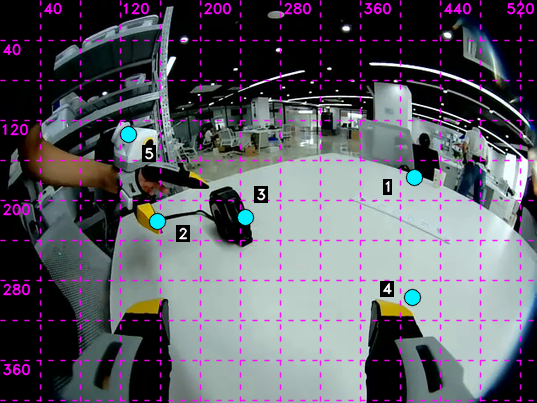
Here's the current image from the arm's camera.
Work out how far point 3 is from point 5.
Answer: 24.9cm
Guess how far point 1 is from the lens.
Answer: 62.6cm
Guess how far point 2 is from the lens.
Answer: 19.5cm
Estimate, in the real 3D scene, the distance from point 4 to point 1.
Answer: 73.1cm
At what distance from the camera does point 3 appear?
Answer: 30.7cm
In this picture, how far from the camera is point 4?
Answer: 16.8cm
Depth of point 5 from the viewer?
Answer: 19.0cm
